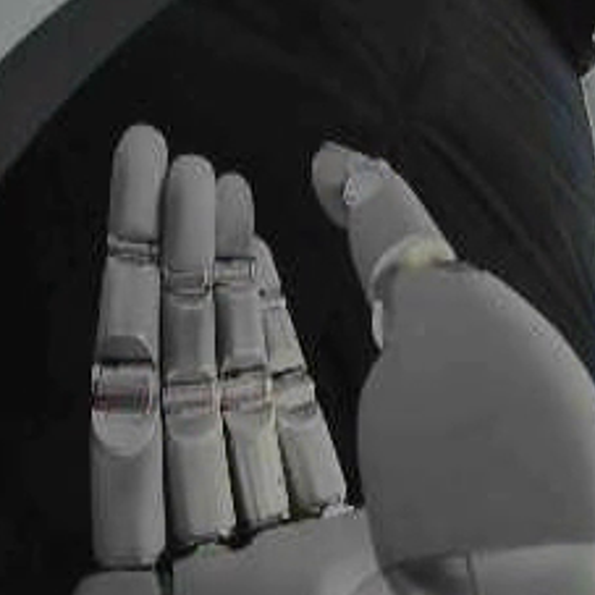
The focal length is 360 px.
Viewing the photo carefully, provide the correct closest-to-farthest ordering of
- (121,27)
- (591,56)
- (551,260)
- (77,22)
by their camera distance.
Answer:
1. (77,22)
2. (121,27)
3. (551,260)
4. (591,56)

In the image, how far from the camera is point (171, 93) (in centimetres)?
62.1

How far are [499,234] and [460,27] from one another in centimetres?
83.0

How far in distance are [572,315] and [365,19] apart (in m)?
1.054

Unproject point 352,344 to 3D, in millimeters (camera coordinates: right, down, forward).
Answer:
(99, 68, 625)

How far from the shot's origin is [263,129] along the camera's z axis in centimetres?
68.0

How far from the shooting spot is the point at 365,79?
0.850m

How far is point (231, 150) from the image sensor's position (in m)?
0.639

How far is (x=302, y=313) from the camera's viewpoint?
0.605 meters

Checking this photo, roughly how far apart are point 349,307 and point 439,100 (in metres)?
0.686

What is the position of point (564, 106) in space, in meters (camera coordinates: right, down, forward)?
(1.551, -0.941, 1.579)

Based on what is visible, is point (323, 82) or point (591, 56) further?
point (591, 56)

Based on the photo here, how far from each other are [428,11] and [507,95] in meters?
0.438

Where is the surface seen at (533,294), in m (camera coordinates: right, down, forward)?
(0.699, -0.010, 0.894)

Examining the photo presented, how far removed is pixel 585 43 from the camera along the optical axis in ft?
6.381

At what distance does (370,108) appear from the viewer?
82.3 centimetres

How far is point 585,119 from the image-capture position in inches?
69.21

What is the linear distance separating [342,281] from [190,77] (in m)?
0.448

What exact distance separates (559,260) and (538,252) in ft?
0.502

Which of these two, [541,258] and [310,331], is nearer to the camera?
[310,331]

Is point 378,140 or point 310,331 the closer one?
point 310,331

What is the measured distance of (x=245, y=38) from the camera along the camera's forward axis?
2.399 feet

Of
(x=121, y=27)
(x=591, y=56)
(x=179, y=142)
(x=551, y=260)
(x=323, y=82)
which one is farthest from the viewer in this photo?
(x=591, y=56)
